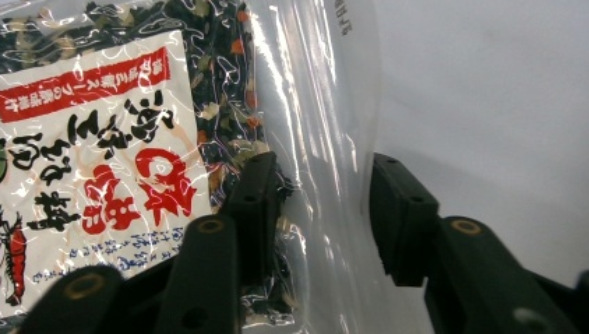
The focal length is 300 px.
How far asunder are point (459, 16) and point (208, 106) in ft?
0.336

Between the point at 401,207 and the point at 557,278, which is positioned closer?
the point at 401,207

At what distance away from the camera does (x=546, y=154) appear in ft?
0.361

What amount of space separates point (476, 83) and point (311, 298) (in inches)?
3.91

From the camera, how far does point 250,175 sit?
0.084 m

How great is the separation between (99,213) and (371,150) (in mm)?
104

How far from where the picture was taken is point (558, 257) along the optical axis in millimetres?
108

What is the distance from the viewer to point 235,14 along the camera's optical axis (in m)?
0.103

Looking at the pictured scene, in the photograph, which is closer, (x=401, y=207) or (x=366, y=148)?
(x=401, y=207)

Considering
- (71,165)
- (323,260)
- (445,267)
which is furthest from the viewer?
(71,165)

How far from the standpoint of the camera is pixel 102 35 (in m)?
0.120

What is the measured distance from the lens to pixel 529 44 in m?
0.112

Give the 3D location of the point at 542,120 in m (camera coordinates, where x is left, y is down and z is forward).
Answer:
(-0.091, -0.017, 0.111)

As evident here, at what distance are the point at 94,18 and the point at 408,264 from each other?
145 mm

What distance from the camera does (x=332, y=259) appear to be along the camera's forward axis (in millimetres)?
97

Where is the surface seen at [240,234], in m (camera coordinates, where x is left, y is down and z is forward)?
(0.013, 0.016, 0.071)

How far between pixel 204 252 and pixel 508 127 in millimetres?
115

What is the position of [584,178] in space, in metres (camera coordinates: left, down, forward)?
(-0.103, 0.004, 0.108)

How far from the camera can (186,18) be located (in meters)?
0.114

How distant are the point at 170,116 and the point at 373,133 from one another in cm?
7.2

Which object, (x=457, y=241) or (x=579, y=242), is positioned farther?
(x=579, y=242)

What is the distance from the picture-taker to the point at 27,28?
0.124m

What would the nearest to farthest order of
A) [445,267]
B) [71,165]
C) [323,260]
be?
[445,267], [323,260], [71,165]
